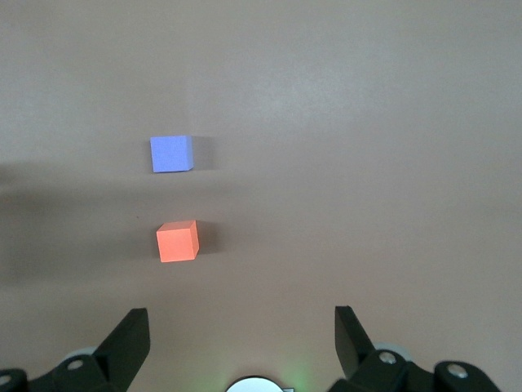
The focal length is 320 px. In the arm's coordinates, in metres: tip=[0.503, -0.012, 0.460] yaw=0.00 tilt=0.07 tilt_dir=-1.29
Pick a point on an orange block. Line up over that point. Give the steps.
Orange block: at (178, 244)
Going straight down, the gripper lands at: (250, 184)
Offset right in the image ≈ -0.133 m
Offset up in the image ≈ -0.100 m
Image right, in the arm's axes = (cos(yaw), sin(yaw)) = (cos(0.00), sin(0.00)) = (1.000, 0.000)
Image up, in the arm's axes = (-sin(yaw), cos(yaw)) = (0.000, 1.000)
Move = offset right * image right + offset up * image up = -0.133 * (1.000, 0.000) + (-0.100) * (0.000, 1.000) = (-0.133, -0.100) m
Target = tip + move = (0.503, -0.012) + (-0.133, -0.100) = (0.370, -0.112) m
Distance to move = sqrt((-0.133)^2 + (-0.100)^2) = 0.166 m
Lined up before the move (within 0.02 m)? 0.166 >= 0.02, so no
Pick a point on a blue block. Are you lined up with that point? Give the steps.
Blue block: at (171, 150)
Going straight down, the gripper lands at: (250, 184)
Offset right in the image ≈ -0.133 m
Offset up in the image ≈ 0.070 m
Image right, in the arm's axes = (cos(yaw), sin(yaw)) = (cos(0.00), sin(0.00)) = (1.000, 0.000)
Image up, in the arm's axes = (-sin(yaw), cos(yaw)) = (0.000, 1.000)
Move = offset right * image right + offset up * image up = -0.133 * (1.000, 0.000) + 0.070 * (0.000, 1.000) = (-0.133, 0.070) m
Target = tip + move = (0.503, -0.012) + (-0.133, 0.070) = (0.370, 0.058) m
Distance to move = sqrt((-0.133)^2 + 0.070^2) = 0.150 m
Lined up (within 0.02 m)? 0.150 >= 0.02, so no
